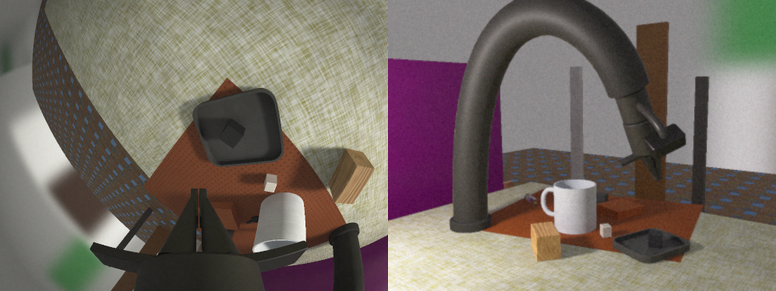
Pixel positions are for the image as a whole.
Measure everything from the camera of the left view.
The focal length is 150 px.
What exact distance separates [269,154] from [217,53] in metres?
0.162

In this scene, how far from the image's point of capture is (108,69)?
25.6 centimetres

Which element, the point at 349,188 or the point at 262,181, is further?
the point at 262,181

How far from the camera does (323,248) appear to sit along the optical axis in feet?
0.858

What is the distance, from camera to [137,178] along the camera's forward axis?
1883mm

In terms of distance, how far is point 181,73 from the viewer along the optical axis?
0.207 m

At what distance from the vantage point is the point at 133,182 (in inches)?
78.71

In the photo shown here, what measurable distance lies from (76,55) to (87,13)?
11.8 cm

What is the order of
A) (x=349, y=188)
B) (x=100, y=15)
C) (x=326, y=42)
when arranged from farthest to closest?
(x=100, y=15) → (x=349, y=188) → (x=326, y=42)

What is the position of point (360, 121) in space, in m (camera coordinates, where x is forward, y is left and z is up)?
(0.123, -0.235, 0.034)

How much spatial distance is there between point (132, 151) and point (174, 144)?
0.445ft

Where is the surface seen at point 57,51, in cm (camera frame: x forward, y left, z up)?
(140.4, 216.3, 148.0)

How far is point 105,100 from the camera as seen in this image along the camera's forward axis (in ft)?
0.999

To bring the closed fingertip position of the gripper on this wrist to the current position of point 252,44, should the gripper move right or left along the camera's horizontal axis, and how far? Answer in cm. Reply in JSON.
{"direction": "right", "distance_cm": 6.8}

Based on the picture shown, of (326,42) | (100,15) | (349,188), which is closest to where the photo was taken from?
(326,42)

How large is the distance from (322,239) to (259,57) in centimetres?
45.1

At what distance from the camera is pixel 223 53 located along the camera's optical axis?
0.170 meters

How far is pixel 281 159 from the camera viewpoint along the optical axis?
20.9cm

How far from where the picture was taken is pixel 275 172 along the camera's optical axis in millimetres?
225

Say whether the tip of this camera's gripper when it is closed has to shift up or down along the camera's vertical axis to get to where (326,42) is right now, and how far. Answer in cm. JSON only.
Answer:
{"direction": "up", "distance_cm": 16.2}

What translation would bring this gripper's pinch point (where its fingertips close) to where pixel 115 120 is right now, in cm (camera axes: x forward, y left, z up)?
(20.4, 18.6, 9.8)

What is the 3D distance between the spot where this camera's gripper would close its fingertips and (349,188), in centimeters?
21.7

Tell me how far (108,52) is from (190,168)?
11.36 inches

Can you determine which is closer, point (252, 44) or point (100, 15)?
point (252, 44)

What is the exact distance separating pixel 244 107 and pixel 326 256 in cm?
56.3

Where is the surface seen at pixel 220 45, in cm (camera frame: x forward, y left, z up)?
(16.7, -3.4, 12.8)
